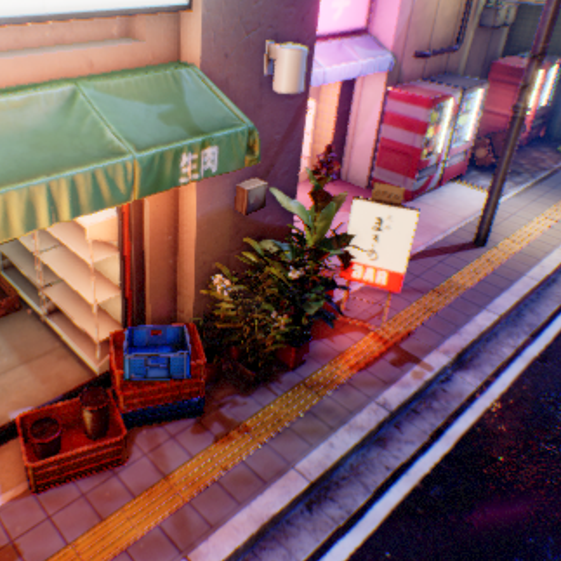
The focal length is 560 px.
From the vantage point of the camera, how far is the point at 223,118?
14.8 ft

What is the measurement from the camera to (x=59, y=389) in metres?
6.14

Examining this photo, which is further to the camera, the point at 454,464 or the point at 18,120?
the point at 454,464

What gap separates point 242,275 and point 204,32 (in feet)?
9.52

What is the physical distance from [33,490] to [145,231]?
2648mm

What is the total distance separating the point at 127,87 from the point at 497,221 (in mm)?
8523

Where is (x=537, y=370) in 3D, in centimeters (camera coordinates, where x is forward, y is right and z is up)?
(780, 321, -110)

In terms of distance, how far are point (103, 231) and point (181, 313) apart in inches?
56.1

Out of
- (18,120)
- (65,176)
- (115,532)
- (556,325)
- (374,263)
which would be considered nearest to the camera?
(65,176)

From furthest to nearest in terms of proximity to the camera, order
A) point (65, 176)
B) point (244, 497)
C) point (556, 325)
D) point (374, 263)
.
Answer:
point (556, 325), point (374, 263), point (244, 497), point (65, 176)

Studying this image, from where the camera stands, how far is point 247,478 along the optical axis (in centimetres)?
556

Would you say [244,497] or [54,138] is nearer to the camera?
[54,138]

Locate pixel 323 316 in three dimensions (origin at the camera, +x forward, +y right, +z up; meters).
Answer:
(6.43, 0.44, -0.38)

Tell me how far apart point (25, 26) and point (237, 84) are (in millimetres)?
1990

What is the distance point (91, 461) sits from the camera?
207 inches

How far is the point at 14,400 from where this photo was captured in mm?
5924

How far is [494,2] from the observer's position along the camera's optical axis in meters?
12.4

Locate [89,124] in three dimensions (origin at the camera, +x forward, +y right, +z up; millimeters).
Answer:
(3803, -1397, 1143)

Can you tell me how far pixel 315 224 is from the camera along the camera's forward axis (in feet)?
21.1

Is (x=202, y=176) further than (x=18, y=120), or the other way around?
(x=202, y=176)

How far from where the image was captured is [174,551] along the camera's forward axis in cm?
486

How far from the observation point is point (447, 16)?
11154mm

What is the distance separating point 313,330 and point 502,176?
4.24 m
